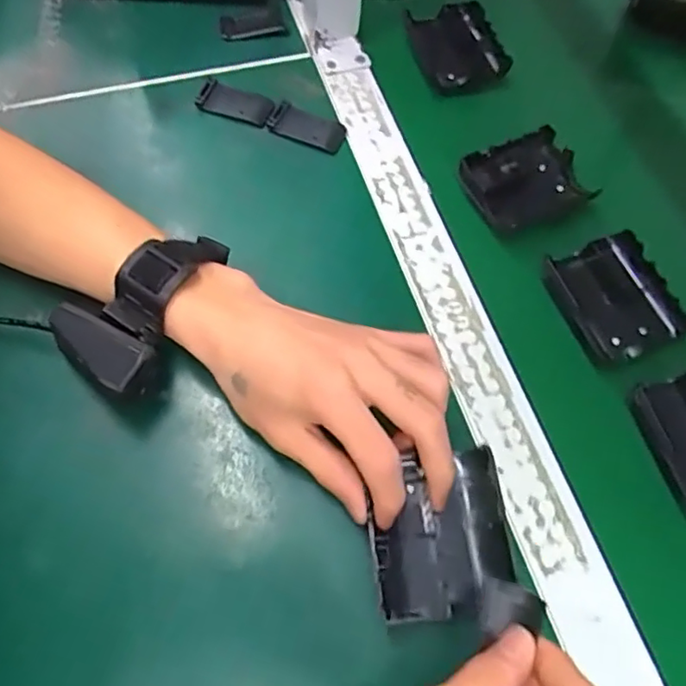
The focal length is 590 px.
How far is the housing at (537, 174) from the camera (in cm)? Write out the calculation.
Opposite edges: (466, 194), (573, 154)
Actual span ≈ 8.2 cm
Span in the image = √((573 - 466)² + (194 - 154)²) = 114 px
Depth = focal length × actual span / span in the image = 590 × 8.2 / 114 = 42.4 cm
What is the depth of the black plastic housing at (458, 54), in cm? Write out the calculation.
Opposite edges: (443, 5), (485, 88)
Actual span ≈ 7.7 cm
Span in the image = √((485 - 443)² + (88 - 5)²) = 93 px
Depth = focal length × actual span / span in the image = 590 × 7.7 / 93 = 48.8 cm
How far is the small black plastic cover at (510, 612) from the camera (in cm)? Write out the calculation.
Opposite edges: (478, 611), (545, 611)
Actual span ≈ 2.9 cm
Span in the image = 545 - 478 = 67 px
Depth = focal length × actual span / span in the image = 590 × 2.9 / 67 = 25.5 cm
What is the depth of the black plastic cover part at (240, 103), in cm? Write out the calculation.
Opposite edges: (200, 91), (270, 117)
Actual span ≈ 5.8 cm
Span in the image = √((270 - 200)² + (117 - 91)²) = 75 px
Depth = focal length × actual span / span in the image = 590 × 5.8 / 75 = 45.6 cm
